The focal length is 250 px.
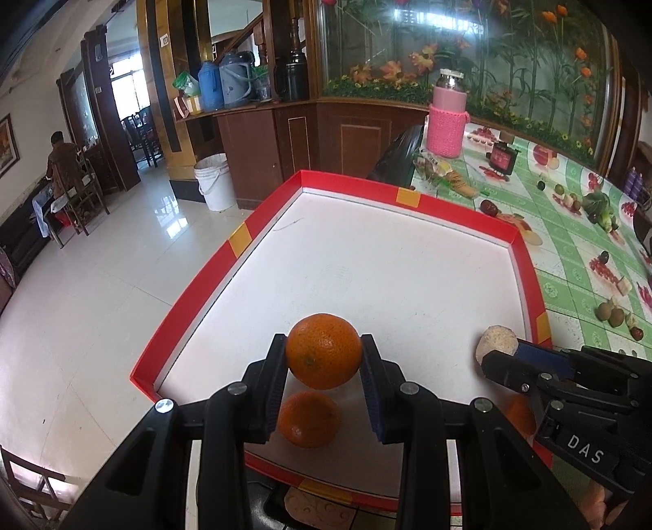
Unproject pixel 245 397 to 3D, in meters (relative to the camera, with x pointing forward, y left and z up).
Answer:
(0.071, 0.025, -0.039)

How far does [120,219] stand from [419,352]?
280.8 cm

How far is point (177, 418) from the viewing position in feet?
0.193

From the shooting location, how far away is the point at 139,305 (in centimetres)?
113.6

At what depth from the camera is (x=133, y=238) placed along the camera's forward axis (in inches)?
63.13

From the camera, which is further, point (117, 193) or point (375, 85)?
point (117, 193)

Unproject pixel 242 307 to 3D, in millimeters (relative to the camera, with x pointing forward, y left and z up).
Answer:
(176, 59, -23)

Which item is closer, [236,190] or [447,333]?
[447,333]

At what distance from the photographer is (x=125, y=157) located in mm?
2217

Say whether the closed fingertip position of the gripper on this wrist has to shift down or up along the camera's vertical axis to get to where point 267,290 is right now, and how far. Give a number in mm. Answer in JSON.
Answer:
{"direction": "up", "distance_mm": 23}

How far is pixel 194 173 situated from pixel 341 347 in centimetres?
191.5

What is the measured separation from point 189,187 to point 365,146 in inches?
57.38

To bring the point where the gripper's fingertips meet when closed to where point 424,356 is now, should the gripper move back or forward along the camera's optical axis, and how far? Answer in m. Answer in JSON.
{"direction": "forward", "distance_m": 0.020}

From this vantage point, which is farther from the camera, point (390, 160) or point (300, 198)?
point (390, 160)

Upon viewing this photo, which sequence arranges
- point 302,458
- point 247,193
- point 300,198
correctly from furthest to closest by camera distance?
point 247,193, point 300,198, point 302,458

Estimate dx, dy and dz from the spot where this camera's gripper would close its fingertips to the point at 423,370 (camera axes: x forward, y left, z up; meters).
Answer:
(0.014, -0.064, -0.026)

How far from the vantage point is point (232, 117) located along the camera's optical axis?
1.186m

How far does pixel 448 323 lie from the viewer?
0.548 feet

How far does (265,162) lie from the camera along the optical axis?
4.476 feet

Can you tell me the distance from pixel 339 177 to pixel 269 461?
0.852 feet

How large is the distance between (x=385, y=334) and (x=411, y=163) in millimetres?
331

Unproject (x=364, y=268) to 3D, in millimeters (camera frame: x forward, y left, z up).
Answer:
(203, -33, 6)

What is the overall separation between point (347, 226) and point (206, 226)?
162.8 centimetres

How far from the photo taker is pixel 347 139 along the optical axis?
49.68 inches

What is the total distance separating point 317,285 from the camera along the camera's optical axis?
191 mm

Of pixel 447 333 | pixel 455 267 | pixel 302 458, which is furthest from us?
pixel 455 267

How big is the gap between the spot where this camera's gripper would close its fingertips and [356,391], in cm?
3.9
